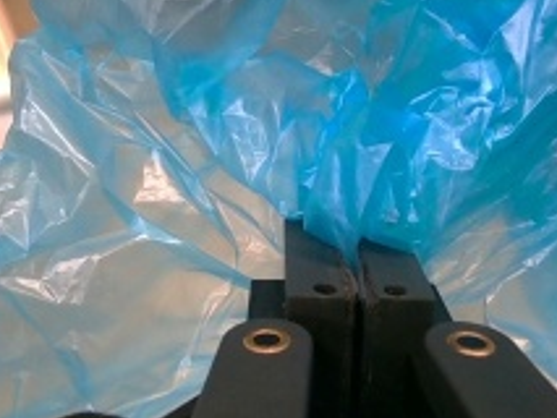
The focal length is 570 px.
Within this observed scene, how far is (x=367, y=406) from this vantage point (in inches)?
3.17

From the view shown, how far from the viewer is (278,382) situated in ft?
0.207

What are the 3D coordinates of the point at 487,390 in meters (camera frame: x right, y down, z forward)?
(0.023, 0.020, 0.062)

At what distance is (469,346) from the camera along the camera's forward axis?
72 millimetres

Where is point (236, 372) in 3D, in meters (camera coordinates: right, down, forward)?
(-0.005, 0.019, 0.065)

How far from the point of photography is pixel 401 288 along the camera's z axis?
0.081 m

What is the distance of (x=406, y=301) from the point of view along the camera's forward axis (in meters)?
0.078

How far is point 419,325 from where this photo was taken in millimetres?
78

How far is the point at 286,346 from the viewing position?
7.1 cm

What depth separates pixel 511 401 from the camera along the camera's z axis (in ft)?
0.196

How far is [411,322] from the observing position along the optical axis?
7.8 cm
